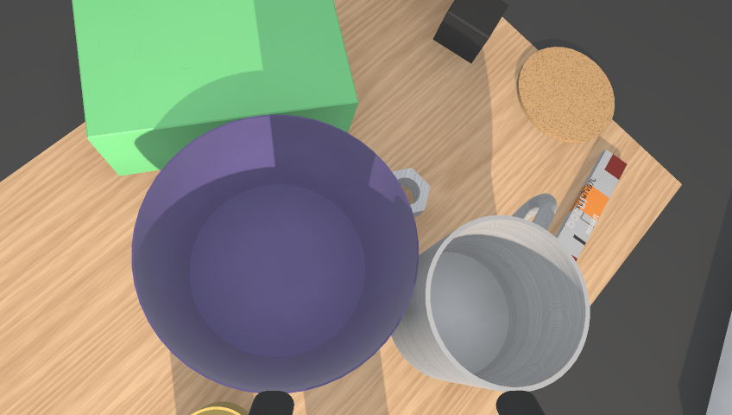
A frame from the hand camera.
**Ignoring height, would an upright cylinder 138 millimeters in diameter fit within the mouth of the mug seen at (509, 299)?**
no

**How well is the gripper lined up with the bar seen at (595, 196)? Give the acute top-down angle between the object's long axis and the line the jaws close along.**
56 degrees

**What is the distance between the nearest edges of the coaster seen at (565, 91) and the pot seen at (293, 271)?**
162 millimeters

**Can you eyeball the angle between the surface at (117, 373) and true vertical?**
90 degrees

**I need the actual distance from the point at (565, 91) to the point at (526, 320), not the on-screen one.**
198 millimeters

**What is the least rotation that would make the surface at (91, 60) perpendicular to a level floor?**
90 degrees

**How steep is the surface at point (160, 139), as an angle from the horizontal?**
90 degrees

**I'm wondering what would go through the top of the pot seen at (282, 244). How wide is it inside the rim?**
147 millimeters

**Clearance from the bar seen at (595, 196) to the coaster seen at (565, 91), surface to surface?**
13 millimeters

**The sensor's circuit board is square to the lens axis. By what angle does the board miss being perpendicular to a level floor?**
71 degrees

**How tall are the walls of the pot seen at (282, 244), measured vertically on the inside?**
76 millimeters

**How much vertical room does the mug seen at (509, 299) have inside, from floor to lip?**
92 millimeters

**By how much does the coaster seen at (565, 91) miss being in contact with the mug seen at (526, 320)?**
90 millimeters

